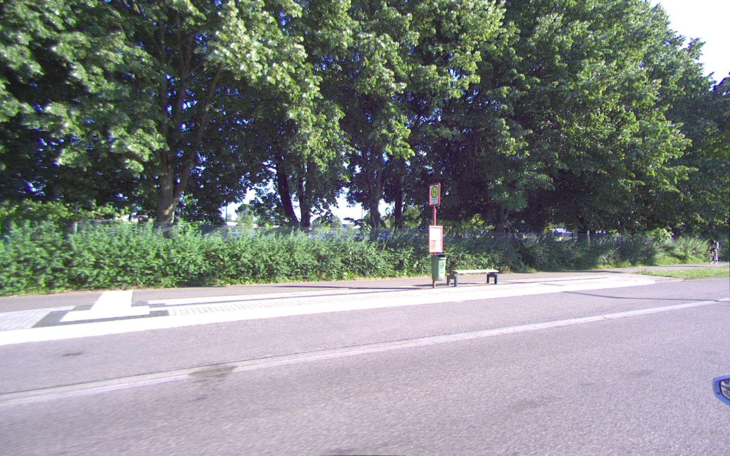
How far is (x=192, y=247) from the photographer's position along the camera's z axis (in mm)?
10775

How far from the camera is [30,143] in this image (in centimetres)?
1064

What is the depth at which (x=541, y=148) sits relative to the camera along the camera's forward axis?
615 inches

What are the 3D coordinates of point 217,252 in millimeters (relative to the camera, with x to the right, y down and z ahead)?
(-4392, 596, 10939)

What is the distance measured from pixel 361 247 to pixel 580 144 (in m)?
10.4

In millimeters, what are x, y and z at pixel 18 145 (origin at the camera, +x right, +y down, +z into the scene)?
(-11497, -2703, 12328)

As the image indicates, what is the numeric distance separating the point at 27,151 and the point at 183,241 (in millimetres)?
5396

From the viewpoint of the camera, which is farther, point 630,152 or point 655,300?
point 630,152

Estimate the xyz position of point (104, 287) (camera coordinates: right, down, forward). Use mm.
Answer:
(-6767, 1409, 9633)

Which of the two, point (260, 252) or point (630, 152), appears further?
point (630, 152)

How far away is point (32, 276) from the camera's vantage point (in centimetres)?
904

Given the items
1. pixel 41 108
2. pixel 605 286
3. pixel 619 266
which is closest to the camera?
pixel 41 108

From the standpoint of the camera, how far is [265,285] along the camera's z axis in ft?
34.1

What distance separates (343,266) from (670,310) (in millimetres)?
9035

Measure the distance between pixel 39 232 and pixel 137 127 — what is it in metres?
3.58

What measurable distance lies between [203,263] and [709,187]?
25.4 metres

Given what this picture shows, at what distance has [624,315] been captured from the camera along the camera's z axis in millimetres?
8264

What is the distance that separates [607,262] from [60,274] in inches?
999

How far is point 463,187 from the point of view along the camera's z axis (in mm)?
20181

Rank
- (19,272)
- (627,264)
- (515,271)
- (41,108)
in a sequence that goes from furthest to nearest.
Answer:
(627,264) → (515,271) → (19,272) → (41,108)

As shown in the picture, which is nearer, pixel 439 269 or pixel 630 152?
pixel 439 269

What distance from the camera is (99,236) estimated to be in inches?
391

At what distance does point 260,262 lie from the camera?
11.4 metres
